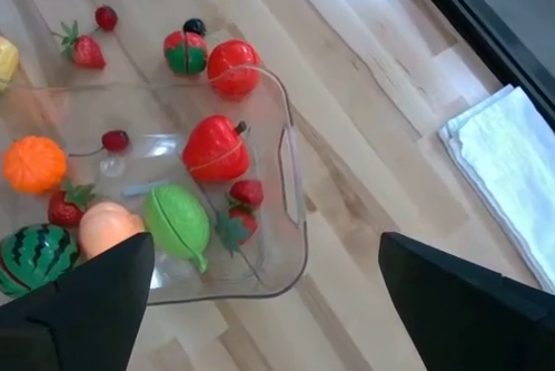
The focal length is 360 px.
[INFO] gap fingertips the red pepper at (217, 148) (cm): 21
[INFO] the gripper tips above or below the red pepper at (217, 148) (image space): below
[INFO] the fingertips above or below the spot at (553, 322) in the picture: above
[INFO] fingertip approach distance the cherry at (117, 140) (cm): 24
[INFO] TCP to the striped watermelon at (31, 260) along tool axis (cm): 13
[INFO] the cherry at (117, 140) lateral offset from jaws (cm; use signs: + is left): 13
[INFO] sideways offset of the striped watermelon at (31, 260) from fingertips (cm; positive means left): 17
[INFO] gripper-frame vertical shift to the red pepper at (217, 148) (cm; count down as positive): 2
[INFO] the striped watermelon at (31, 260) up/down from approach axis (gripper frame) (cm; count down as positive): 9
